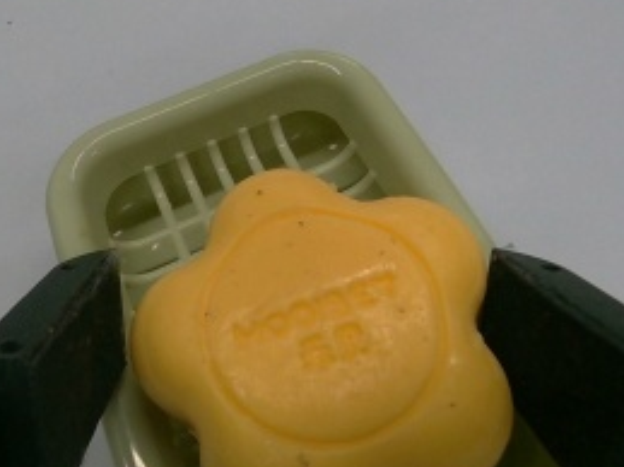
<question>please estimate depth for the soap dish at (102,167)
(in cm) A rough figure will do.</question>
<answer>12 cm</answer>
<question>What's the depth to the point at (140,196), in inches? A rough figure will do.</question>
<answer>5 in</answer>
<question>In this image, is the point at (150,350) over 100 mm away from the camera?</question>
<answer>no</answer>
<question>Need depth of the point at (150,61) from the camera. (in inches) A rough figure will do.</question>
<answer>7 in</answer>
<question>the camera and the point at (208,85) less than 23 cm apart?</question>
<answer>yes</answer>
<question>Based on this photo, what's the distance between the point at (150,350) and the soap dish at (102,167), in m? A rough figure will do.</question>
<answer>0.07 m</answer>
